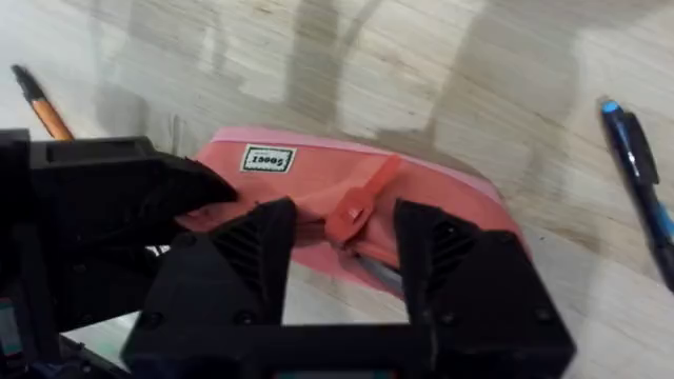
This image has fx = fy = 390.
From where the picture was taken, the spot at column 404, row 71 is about 247 millimeters away.
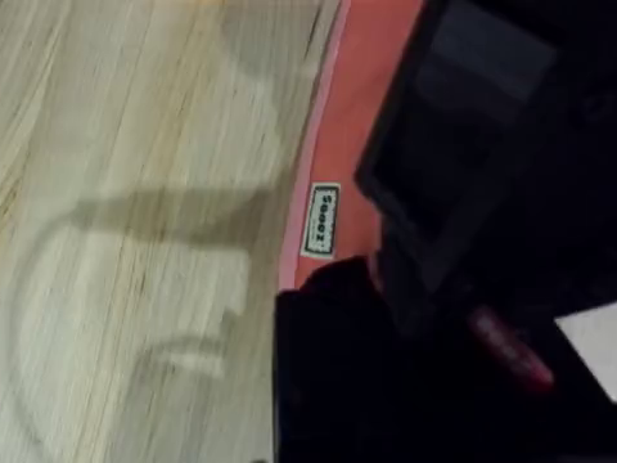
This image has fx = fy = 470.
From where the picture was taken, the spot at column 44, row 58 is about 253 millimeters away.
